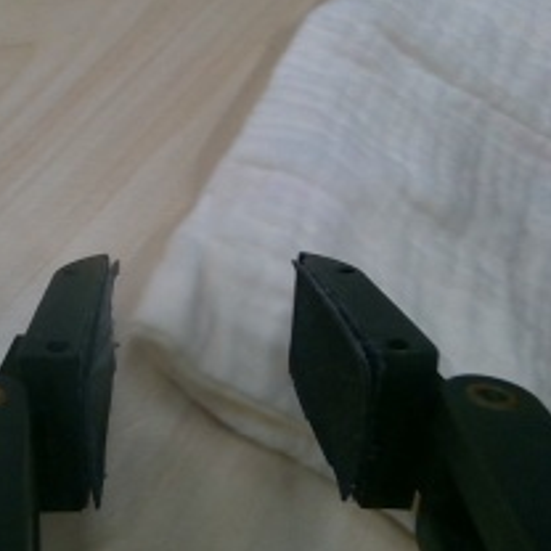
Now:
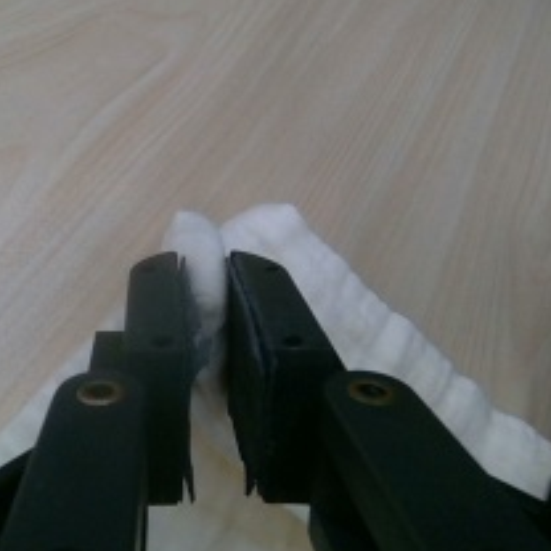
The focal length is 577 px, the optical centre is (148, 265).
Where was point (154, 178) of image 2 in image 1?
[234, 10]
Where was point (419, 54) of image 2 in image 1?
out of view
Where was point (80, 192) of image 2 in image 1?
[166, 19]
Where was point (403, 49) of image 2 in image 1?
out of view
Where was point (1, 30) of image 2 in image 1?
out of view
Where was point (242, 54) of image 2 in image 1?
out of view
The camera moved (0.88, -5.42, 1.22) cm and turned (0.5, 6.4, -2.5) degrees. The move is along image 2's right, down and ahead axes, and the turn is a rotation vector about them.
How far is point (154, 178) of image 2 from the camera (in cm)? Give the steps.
Same point in image 1: (234, 10)
Lens distortion: small
Corrected for the turn = (234, 10) rotated by (-0.5, -6.4, 2.5) degrees = (179, 21)
Disparity in y = 21 - 178 = -157 px
Pixels from centre = 21 - 265 = -244 px
Depth = (focal length * move down - pixels from centre * move ahead) / disparity = (577 * (-5.42) - (-244) * 1.22) / (-157) = (-3127.34 - (-297.68)) / (-157) = -2829.66 / (-157) = 18.0 cm
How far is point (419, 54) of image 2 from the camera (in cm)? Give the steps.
Same point in image 1: out of view, so can't triangulate
Depth by eye: about 26.7 cm
